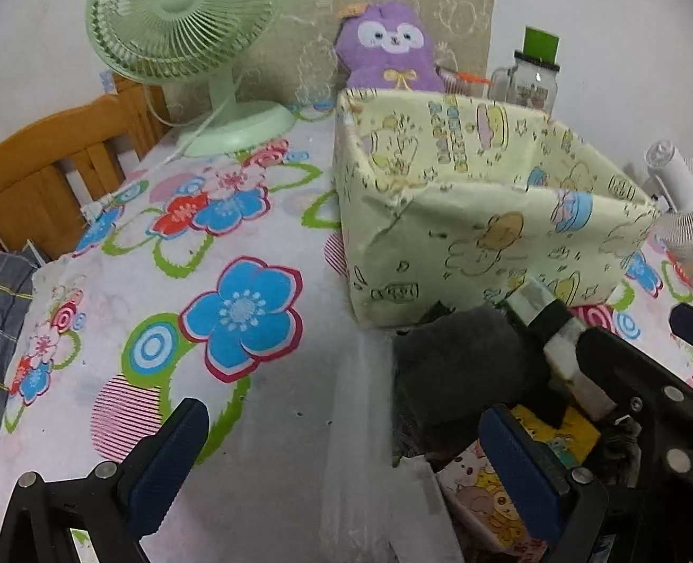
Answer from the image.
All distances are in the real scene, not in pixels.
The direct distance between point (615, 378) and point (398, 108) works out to 232mm.
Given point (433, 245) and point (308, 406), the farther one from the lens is point (308, 406).
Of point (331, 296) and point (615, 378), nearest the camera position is point (615, 378).
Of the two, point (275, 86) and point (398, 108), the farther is point (275, 86).
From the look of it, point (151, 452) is 68mm from the camera.
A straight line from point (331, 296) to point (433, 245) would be 92mm long.
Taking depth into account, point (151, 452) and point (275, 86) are 560mm apart.
